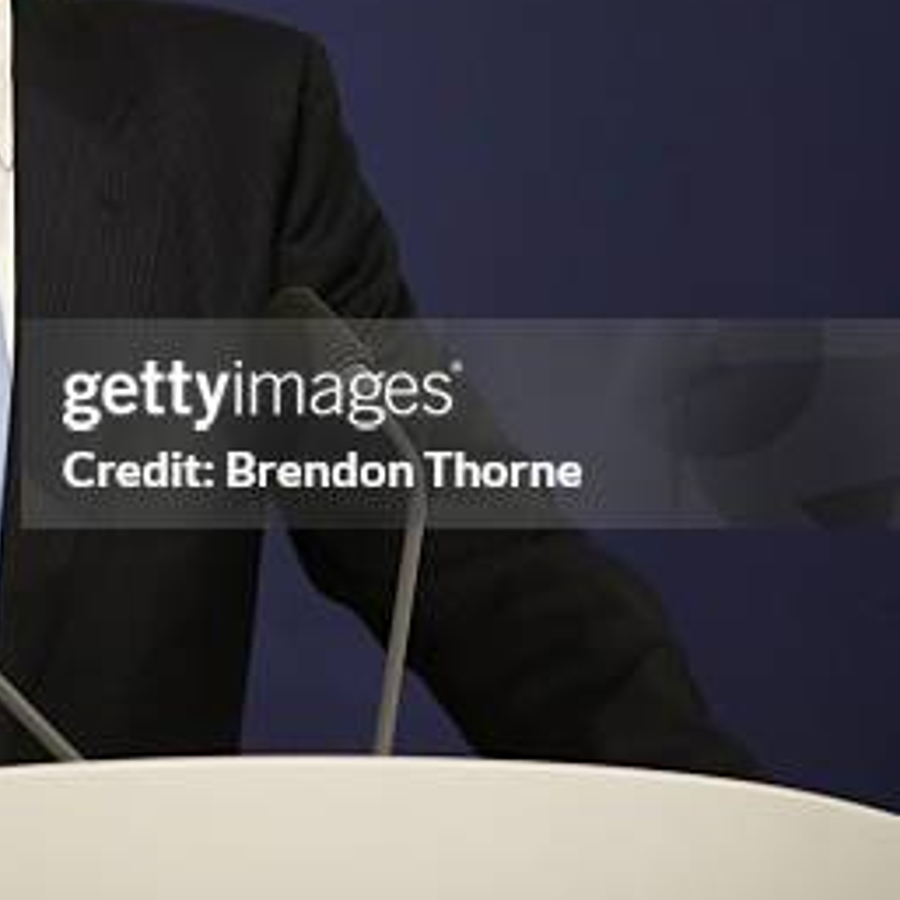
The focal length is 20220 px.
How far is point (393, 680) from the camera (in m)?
8.657
